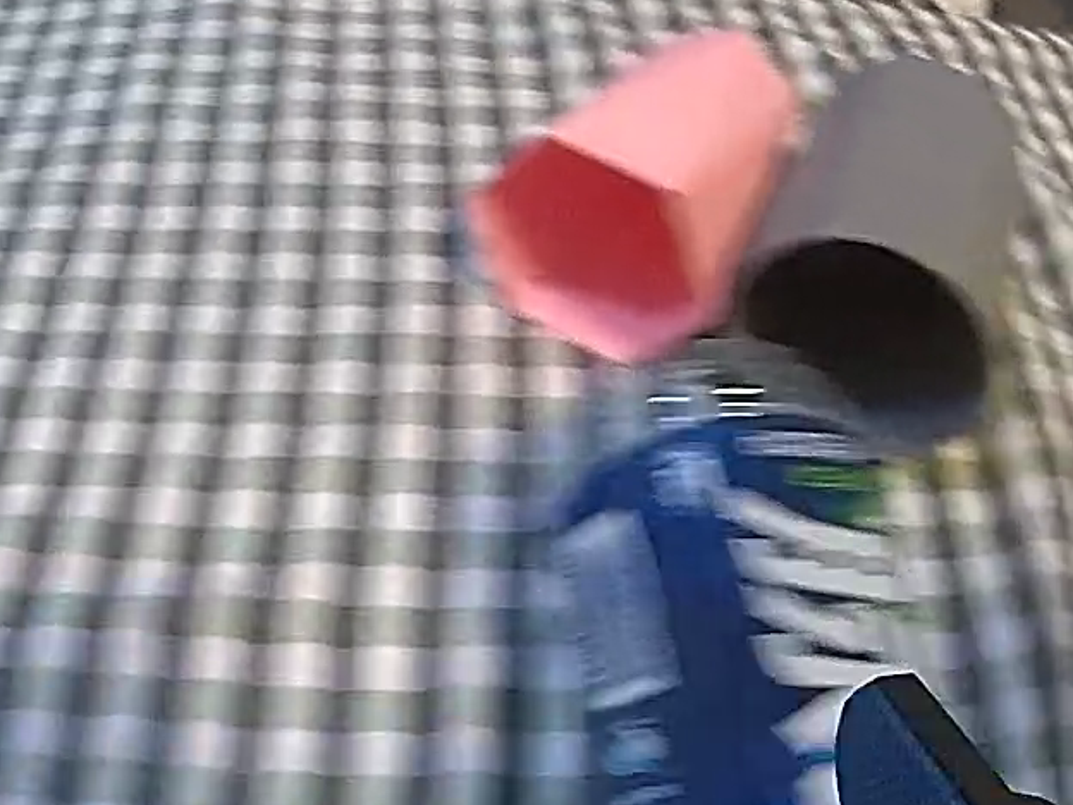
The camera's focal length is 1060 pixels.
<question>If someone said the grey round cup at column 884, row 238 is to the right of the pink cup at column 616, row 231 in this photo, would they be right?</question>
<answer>yes</answer>
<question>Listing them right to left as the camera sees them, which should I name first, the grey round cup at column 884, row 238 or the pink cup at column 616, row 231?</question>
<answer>the grey round cup</answer>
